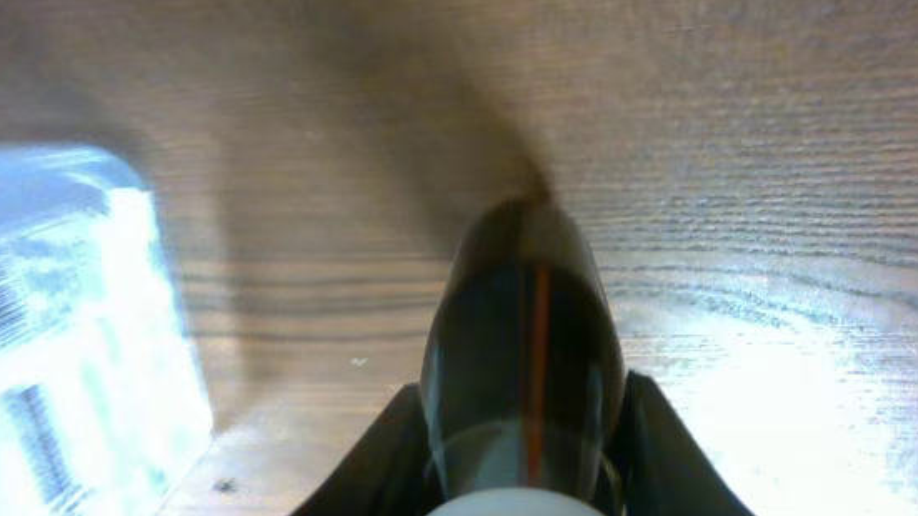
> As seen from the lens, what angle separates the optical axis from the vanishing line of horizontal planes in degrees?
66 degrees
